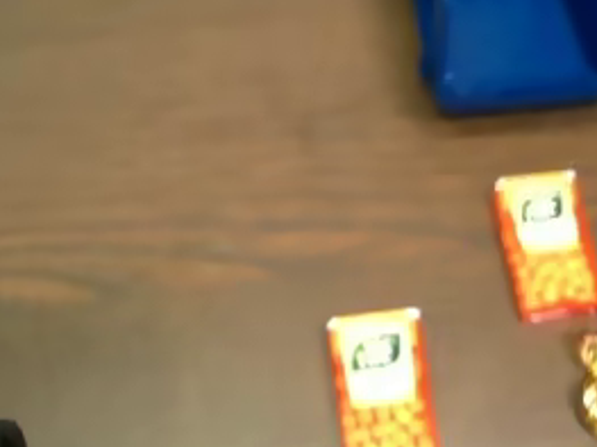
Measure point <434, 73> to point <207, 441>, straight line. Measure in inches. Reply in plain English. The straight-line distance between point <434, 73> and point <207, 441> is 7.3 inches.
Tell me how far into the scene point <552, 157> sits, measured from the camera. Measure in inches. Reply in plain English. The distance between the lens and point <552, 157> is 13.5 inches.
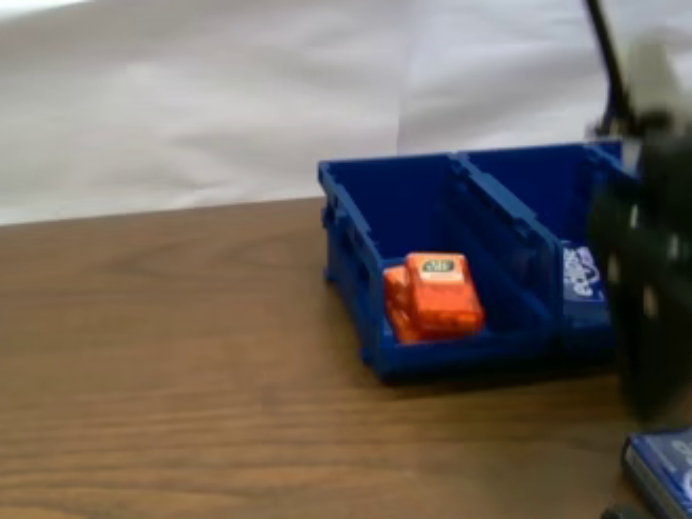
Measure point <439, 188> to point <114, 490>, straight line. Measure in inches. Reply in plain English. The straight-line distance between point <439, 188> and point <114, 490> is 12.0 inches.
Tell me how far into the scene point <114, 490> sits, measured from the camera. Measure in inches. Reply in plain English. The distance between the lens and point <114, 490> is 12.5 inches.
